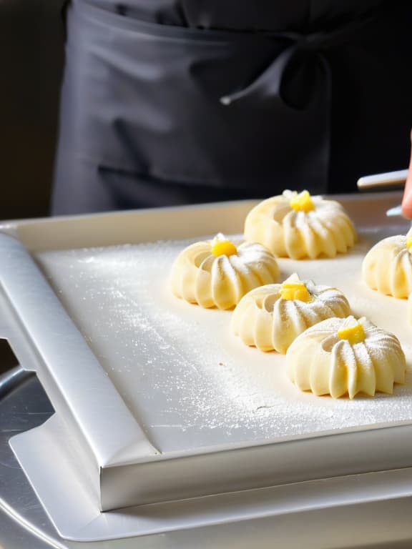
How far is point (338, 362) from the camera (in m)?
1.10
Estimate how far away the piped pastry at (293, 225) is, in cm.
128.8
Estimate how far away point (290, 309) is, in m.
1.17
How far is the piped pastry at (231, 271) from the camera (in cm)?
122.4
